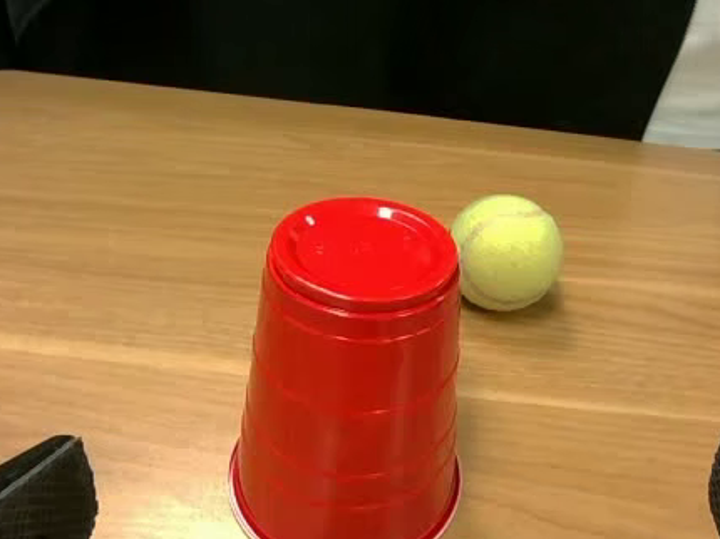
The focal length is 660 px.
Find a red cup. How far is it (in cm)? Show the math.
Pixel: (344, 462)
Edges: (248, 385), (454, 385)
Size in pixels = 454 - 248 = 206 px
Real size ≈ 7.0 cm
Depth = focal length · real size / size in pixels = 660 · 7.0 / 206 = 22.4 cm
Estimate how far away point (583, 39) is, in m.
0.603
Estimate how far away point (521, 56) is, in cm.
61.9
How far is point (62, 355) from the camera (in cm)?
31.3
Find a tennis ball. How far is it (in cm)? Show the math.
Pixel: (508, 238)
Edges: (499, 196), (519, 306)
Size in pixels = √((519 - 499)² + (306 - 196)²) = 112 px
Real size ≈ 6.1 cm
Depth = focal length · real size / size in pixels = 660 · 6.1 / 112 = 35.9 cm
